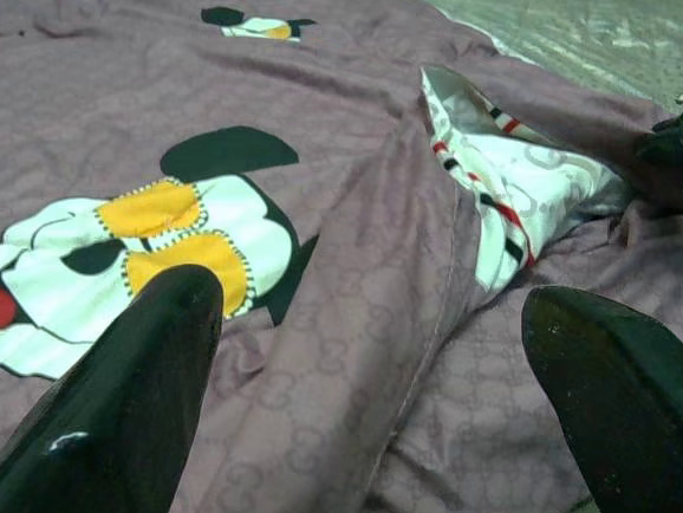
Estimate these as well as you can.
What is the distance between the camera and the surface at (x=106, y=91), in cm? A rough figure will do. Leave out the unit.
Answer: 46
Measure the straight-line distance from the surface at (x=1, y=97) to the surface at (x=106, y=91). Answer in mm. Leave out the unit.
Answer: 91
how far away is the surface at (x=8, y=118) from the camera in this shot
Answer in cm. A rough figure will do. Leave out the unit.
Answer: 42
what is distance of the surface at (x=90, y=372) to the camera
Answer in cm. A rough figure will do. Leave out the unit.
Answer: 6
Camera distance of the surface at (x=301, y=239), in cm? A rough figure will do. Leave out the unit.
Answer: 31
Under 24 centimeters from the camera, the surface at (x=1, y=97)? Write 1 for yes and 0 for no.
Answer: 0
